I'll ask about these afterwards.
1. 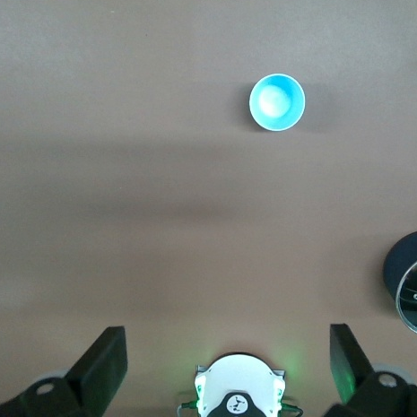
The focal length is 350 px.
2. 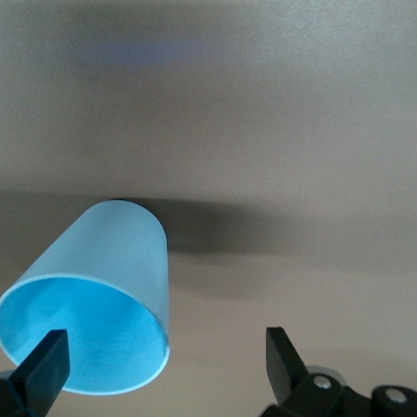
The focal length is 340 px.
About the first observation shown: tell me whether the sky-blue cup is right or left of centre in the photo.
right
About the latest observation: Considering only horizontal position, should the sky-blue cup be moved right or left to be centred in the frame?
right
